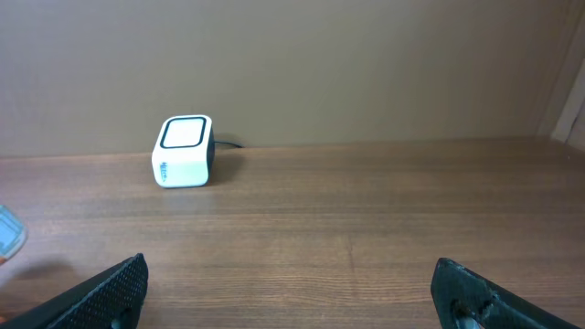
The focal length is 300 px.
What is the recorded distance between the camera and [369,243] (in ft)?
1.177

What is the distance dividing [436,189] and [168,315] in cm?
40.1

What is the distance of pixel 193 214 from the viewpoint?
0.429 m

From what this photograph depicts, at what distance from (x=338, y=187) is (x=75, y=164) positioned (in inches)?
20.89

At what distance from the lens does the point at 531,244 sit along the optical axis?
34.4 cm

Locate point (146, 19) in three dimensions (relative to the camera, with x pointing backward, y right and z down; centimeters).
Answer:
(-52.0, -25.3, -25.5)

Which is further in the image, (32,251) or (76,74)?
(76,74)

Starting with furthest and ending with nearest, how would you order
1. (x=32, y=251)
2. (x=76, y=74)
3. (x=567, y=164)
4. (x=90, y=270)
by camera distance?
(x=76, y=74)
(x=567, y=164)
(x=32, y=251)
(x=90, y=270)

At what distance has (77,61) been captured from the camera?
1.809 ft

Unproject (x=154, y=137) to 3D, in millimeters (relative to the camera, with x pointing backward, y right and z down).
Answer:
(-625, -285, -55)

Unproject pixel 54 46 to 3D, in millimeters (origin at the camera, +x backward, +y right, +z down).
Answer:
(-539, -432, -216)

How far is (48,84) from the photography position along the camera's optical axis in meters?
0.571

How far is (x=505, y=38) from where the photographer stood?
0.536m

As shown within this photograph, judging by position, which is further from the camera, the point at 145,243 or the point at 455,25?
the point at 455,25

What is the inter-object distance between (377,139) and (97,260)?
0.528 m

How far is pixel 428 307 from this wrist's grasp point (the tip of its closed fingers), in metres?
0.248

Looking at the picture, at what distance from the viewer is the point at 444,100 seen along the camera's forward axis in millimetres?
590

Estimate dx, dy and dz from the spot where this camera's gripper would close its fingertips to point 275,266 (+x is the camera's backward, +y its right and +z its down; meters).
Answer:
(-0.238, -0.016, 0.081)

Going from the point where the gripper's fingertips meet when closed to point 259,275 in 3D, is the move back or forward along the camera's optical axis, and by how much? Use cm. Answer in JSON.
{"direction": "forward", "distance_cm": 22.8}

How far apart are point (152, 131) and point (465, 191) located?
592 millimetres

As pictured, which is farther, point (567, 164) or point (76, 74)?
point (76, 74)

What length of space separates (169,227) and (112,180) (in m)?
0.206

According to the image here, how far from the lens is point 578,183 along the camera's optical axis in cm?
45.7

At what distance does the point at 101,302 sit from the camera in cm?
7.3

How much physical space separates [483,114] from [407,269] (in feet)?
1.462

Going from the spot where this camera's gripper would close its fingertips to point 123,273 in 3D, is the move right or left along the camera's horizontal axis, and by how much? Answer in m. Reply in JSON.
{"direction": "left", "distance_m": 0.046}

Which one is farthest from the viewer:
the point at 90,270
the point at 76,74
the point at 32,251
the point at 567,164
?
the point at 76,74
